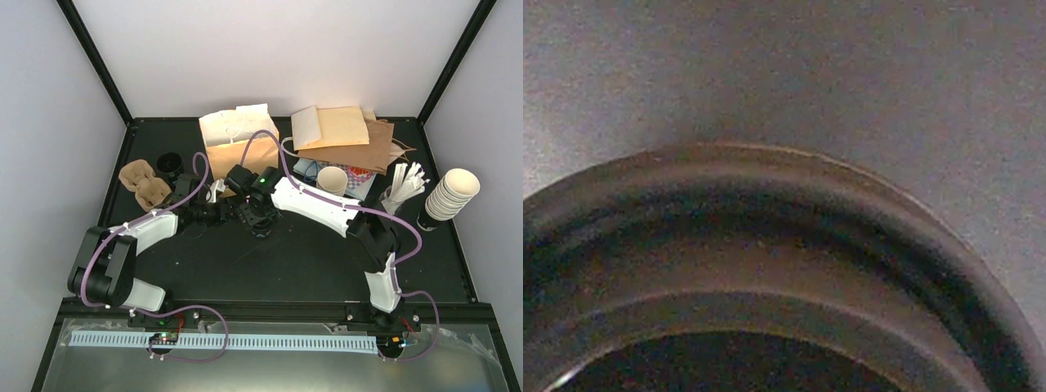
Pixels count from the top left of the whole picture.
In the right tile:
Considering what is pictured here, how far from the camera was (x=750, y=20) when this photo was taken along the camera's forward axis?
0.606 feet

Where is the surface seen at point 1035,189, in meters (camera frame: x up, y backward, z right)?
(0.001, -0.202, 0.063)

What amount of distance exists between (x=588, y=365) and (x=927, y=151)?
134mm

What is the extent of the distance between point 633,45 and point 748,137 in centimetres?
3.5

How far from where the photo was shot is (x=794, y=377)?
0.080 meters

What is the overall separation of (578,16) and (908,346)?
0.428ft

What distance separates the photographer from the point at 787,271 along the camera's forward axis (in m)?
0.080

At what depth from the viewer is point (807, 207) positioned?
0.088 metres

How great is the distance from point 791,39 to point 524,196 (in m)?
0.075

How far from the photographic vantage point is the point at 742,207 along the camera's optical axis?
0.088m

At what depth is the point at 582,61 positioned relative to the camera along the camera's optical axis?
18.0 cm

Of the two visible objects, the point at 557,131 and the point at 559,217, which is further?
the point at 557,131

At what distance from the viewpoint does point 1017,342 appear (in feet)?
0.321

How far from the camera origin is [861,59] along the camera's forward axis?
7.49 inches

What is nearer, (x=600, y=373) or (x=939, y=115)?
(x=600, y=373)

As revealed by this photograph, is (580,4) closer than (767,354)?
No

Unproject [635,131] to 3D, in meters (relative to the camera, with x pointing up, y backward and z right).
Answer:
(0.016, -0.184, -0.036)

